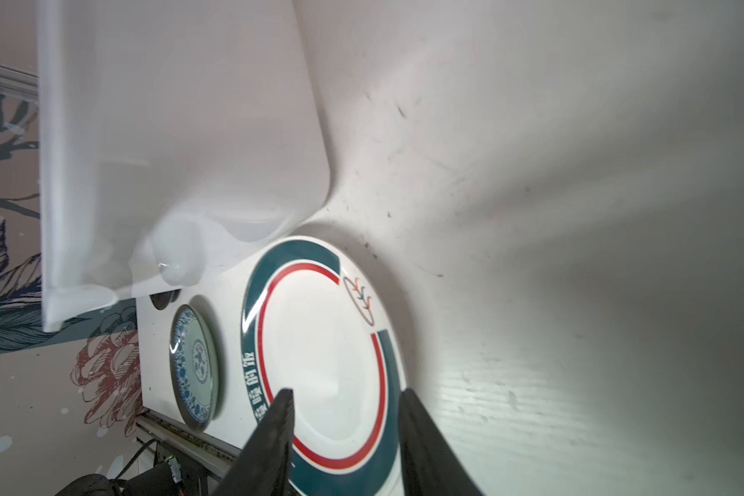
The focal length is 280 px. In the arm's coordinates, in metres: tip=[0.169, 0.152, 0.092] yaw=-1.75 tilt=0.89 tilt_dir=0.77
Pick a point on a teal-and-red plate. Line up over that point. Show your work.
Teal-and-red plate: pixel (319, 343)
Spot straight below the gripper: (447, 343)
Error right in the picture: about -0.099 m
Error up in the picture: about -0.022 m
Picture right, in the arm's axes = (cos(yaw), sin(yaw)) = (cos(-1.75), sin(-1.75)) = (-0.178, -0.984)
Picture up, in the arm's axes = (-sin(yaw), cos(yaw)) = (0.984, -0.178)
Move = error right * picture right + error up * picture up = -0.099 * (-0.178, -0.984) + (-0.022) * (0.984, -0.178) = (-0.004, 0.101) m
Target = tip + move = (0.169, 0.152) + (-0.004, 0.101) = (0.165, 0.253) m
Distance to move = sqrt((-0.004)^2 + 0.101^2) = 0.101 m
Lined up before the move (within 0.02 m)? 0.101 >= 0.02, so no
